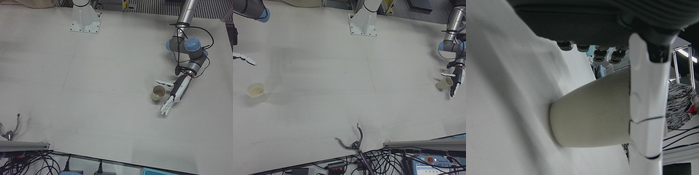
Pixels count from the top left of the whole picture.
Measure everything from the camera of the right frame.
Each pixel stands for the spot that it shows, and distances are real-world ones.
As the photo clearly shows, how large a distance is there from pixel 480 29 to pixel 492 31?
0.013 meters

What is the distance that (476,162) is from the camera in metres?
0.089

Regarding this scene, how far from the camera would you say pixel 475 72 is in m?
0.106

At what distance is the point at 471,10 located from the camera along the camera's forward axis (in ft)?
0.393

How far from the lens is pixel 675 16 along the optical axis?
0.072 meters

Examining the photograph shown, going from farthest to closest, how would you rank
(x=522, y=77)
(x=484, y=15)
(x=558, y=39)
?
(x=522, y=77) > (x=484, y=15) > (x=558, y=39)

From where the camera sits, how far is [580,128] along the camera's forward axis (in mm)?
163

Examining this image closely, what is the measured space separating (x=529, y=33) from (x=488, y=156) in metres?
0.146

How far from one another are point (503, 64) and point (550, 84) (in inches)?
3.16

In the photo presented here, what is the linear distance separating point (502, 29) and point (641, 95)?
0.129m

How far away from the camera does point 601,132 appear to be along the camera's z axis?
15.8cm

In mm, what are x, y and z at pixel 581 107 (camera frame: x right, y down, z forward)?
(-1, 20, 162)

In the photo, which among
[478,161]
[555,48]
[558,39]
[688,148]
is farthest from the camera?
[688,148]

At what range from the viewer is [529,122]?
14.5cm

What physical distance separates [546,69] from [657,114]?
0.149 metres

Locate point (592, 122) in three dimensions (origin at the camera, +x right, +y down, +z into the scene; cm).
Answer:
(0.9, 3.3, 15.8)

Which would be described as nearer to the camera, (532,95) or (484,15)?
(484,15)

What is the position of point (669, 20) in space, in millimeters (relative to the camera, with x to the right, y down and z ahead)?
(37, -29, 73)

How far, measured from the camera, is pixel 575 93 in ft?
0.575

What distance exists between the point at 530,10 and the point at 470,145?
0.257 ft

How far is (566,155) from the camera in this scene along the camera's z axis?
0.193m

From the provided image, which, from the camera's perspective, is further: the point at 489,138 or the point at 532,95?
the point at 532,95
